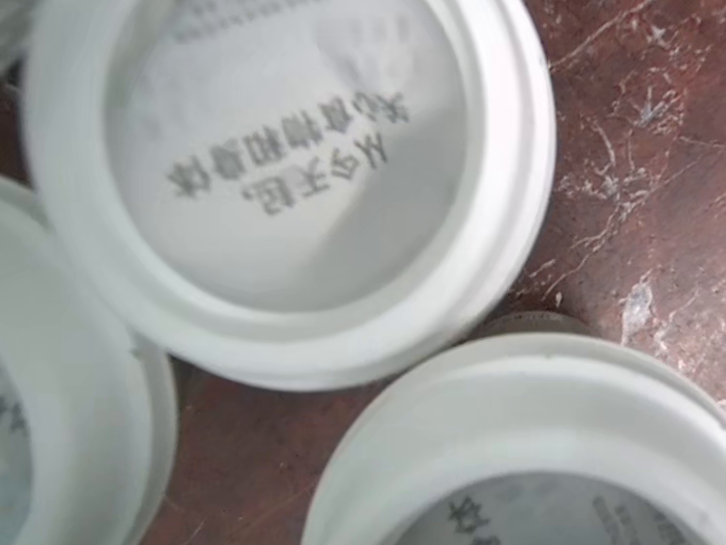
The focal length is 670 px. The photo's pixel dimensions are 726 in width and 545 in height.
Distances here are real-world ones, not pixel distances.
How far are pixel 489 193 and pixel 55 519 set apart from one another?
7.6 cm

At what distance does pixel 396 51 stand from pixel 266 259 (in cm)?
3.4

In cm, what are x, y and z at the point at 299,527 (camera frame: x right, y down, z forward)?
(-1.4, 6.4, 19.1)

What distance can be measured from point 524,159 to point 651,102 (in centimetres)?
8.7

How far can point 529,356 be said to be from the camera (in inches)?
3.49

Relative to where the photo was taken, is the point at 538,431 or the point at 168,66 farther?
the point at 168,66

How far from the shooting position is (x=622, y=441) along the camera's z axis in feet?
0.254

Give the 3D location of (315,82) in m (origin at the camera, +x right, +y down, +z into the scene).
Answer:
(-0.006, -0.027, 0.105)

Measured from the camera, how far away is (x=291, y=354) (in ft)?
0.324

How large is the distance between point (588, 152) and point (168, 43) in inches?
4.00

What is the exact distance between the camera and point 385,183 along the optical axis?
103mm

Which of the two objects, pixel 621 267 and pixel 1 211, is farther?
pixel 621 267

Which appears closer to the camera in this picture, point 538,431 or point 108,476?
point 538,431

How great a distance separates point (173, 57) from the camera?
103 mm

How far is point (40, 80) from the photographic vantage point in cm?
9.9

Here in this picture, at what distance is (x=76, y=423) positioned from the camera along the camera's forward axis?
4.25 inches

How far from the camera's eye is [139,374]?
0.372ft
